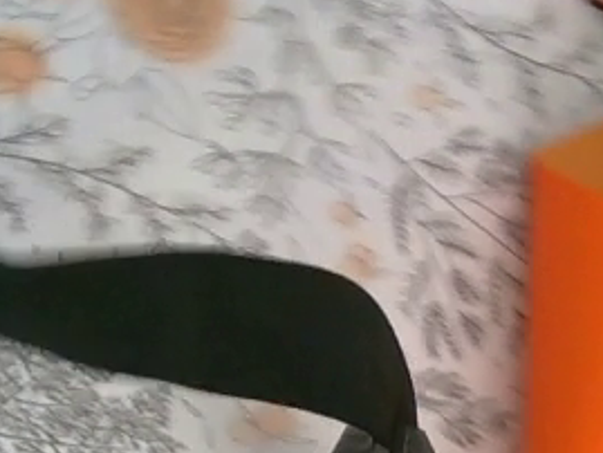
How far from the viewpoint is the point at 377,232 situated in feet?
1.05

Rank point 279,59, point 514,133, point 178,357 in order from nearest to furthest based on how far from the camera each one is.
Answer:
point 178,357, point 279,59, point 514,133

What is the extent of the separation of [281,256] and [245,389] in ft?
0.15

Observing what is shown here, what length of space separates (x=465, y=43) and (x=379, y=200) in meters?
0.07

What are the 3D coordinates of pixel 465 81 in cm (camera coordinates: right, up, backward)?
(6.2, 5.4, -33.7)

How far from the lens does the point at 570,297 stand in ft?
0.97

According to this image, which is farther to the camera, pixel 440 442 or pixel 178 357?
pixel 440 442

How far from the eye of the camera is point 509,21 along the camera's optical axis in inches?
13.62

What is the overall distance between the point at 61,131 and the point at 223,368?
9.1 cm

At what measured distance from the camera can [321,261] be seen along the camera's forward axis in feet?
1.02

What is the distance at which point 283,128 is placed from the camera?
1.019 ft

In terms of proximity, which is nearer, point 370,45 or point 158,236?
point 158,236

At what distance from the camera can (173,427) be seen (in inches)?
11.37

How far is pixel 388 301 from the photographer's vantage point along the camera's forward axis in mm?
318

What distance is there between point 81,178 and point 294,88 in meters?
0.08

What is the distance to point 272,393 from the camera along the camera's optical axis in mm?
299

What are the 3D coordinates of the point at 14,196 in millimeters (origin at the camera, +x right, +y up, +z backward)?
(-87, 8, -279)

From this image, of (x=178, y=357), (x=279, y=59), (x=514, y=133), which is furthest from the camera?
(x=514, y=133)

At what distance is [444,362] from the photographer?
1.066ft

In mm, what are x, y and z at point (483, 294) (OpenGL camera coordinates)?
(70, -26, -332)

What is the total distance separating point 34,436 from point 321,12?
17.2 centimetres

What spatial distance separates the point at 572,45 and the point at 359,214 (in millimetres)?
118

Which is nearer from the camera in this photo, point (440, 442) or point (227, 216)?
point (227, 216)
